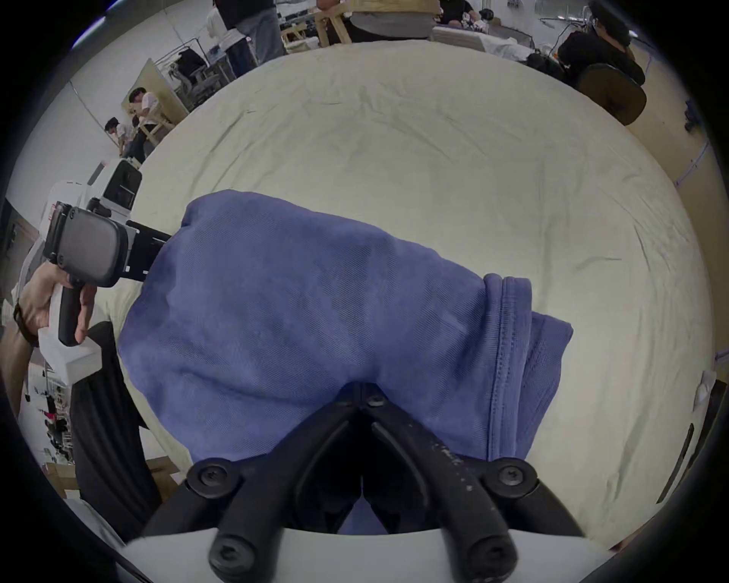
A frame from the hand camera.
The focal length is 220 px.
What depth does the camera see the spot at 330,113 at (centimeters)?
20 centimeters from the camera.

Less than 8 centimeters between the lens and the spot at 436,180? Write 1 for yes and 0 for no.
0

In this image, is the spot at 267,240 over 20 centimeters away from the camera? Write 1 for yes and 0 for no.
0

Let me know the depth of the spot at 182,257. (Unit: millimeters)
110 millimeters.

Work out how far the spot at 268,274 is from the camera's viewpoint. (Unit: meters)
That's 0.11 meters.

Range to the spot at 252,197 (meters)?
Its depth is about 0.12 meters.

